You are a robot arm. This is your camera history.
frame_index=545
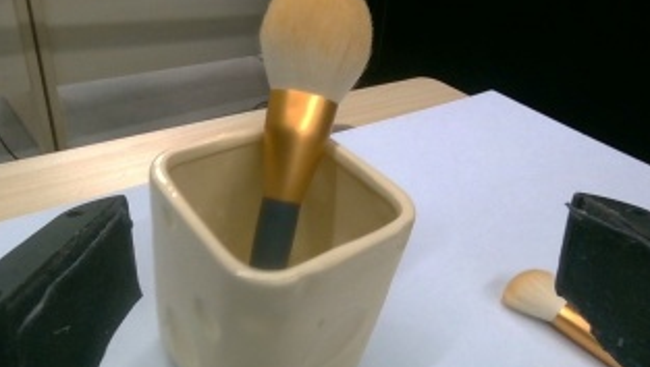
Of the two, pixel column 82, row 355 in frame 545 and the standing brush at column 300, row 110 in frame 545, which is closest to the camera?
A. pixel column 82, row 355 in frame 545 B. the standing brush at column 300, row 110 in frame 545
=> A
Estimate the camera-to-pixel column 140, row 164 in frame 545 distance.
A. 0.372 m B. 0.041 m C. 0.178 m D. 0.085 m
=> A
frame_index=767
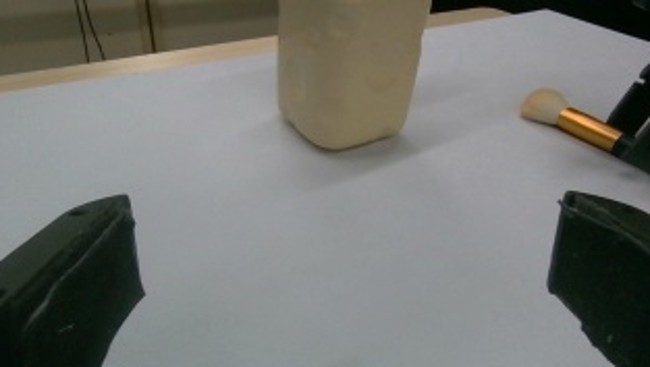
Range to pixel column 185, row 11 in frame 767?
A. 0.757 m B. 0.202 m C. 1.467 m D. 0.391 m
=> C
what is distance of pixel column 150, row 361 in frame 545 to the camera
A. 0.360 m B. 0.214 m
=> B
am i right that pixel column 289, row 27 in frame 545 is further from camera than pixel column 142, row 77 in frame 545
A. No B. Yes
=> A
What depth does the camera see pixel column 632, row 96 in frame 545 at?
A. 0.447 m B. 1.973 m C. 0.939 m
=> C
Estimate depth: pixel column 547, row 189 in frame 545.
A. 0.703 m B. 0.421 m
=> B
